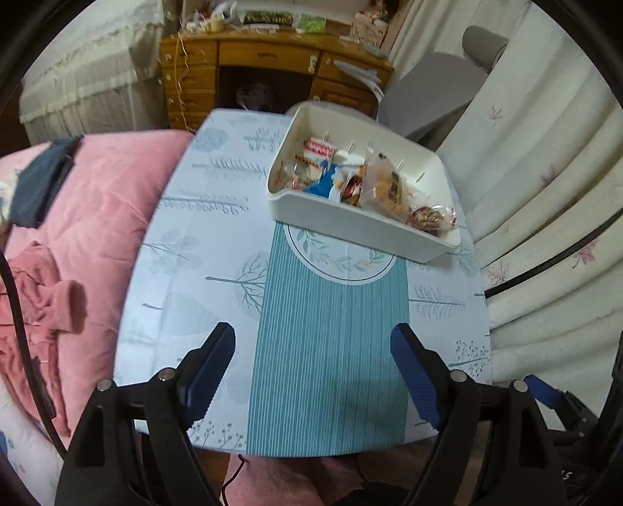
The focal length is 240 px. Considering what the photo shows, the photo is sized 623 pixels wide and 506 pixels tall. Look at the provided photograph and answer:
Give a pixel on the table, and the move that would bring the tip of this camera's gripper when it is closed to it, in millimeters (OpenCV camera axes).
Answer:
(187, 249), offset (-177, -55, 185)

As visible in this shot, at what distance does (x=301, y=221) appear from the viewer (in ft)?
1.15

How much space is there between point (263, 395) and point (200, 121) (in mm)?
1402

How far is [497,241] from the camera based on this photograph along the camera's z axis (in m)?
0.38

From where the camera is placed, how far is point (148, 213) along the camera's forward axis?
47.9cm

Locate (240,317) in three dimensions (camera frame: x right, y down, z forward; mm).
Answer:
(-90, 69, 295)

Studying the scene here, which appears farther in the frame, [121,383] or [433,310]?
[433,310]

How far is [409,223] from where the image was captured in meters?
0.35

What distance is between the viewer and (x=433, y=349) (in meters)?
0.34

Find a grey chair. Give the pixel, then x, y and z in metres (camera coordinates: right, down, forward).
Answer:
(432, 90), at (0.401, -0.567, 0.552)

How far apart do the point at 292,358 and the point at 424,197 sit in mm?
371

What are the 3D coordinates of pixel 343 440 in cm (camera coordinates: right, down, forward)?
(4.5, 23.5, 25.4)

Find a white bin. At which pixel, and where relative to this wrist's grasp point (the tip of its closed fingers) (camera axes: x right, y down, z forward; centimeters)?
(351, 222), offset (5.7, -9.2, 19.5)

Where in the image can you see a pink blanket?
[97,202]

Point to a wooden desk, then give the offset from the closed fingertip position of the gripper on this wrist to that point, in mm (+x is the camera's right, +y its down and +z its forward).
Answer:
(249,74), offset (-387, -1255, 1022)

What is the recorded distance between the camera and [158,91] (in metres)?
0.88

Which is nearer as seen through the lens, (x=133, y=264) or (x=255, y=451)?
(x=255, y=451)

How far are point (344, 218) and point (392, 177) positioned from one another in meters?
0.10

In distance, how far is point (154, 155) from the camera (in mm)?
517

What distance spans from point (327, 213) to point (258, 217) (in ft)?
0.37

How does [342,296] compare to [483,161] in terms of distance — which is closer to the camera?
[342,296]

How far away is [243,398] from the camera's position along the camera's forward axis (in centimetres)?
25.4
